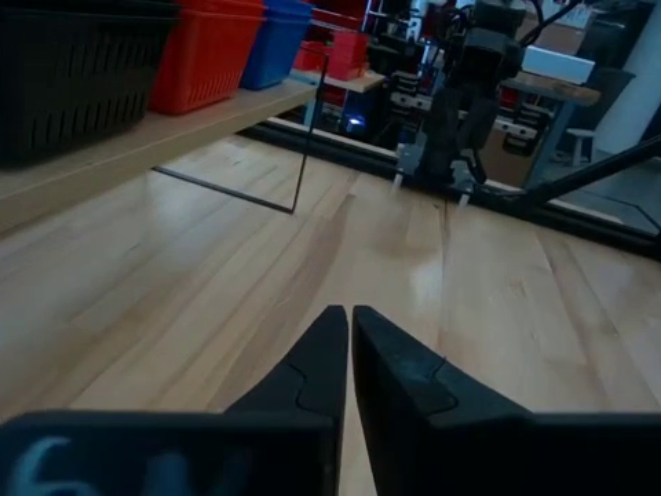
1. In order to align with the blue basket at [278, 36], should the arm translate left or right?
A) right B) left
B) left
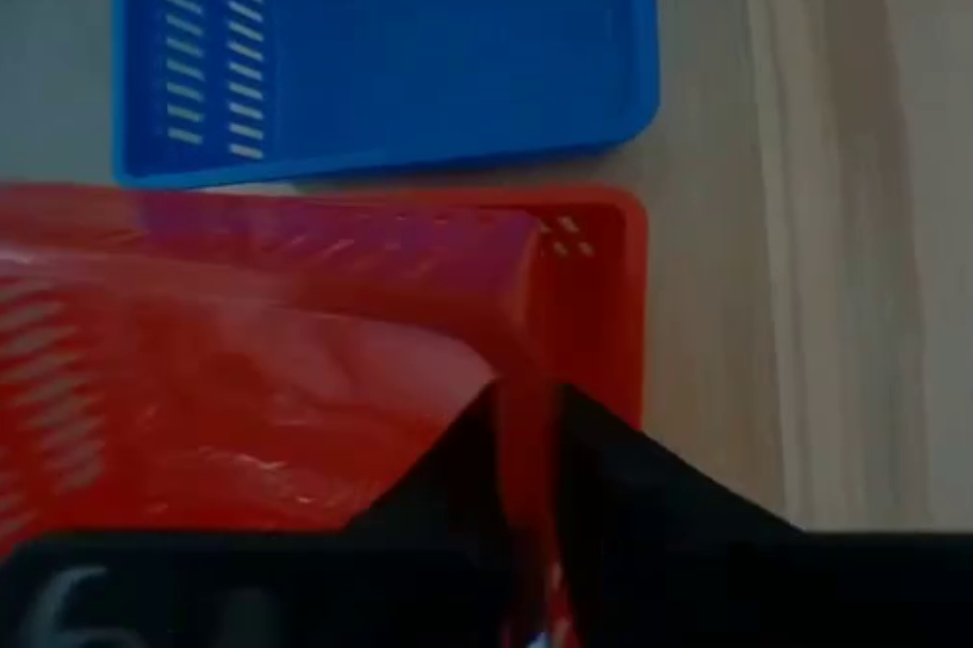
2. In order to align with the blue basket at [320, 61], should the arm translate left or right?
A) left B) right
A) left
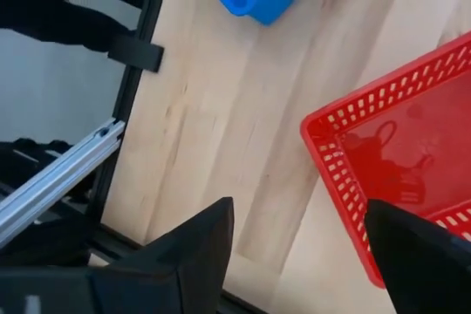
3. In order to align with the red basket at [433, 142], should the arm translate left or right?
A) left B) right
B) right
